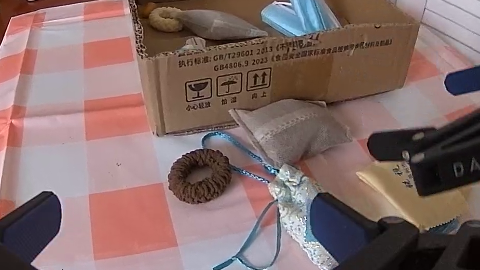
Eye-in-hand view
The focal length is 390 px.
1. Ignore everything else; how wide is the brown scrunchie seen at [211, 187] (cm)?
roughly 4.7 cm
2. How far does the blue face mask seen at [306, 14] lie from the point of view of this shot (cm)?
About 36.6 cm from the camera.
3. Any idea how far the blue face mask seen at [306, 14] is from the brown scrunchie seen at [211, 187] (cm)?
20.8 cm or so.
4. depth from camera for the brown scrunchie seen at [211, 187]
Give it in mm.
It's roughly 262 mm from the lens.
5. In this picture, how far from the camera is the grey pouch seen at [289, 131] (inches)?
Depth: 11.2 in.
